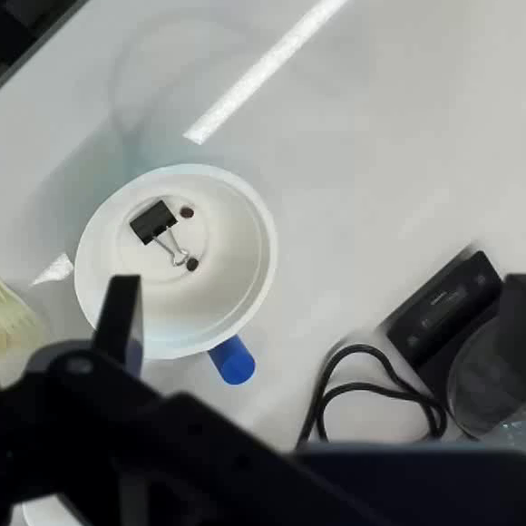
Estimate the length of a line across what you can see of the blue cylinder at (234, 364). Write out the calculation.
Actual size ≈ 3.6 cm
Opposite edges: (221, 343), (246, 381)
Size in the image = √((246 − 221)² + (381 − 343)²) = 45 px
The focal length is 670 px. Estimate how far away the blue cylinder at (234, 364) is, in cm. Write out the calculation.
Distance from the camera = focal length × actual size ÷ size in the image = 670 × 3.6 ÷ 45 = 53.6 cm
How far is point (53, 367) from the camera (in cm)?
11.5
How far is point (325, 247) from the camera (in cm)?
58.6
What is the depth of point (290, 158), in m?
0.546
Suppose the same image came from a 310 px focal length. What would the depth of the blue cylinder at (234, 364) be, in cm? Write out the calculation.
Distance from the camera = focal length × actual size ÷ size in the image = 310 × 3.6 ÷ 45 = 24.8 cm
